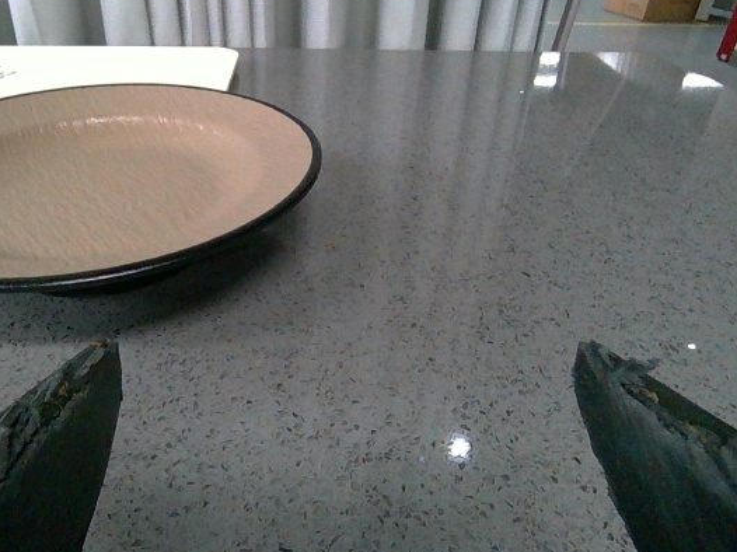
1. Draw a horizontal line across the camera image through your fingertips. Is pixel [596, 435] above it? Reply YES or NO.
NO.
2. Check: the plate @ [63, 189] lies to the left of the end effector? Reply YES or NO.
YES.
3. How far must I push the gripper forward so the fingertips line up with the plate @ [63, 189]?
Something like 198 millimeters.
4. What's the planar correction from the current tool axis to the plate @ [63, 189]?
Go 132 millimeters left and 62 millimeters down.
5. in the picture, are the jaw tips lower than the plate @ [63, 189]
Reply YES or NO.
YES.
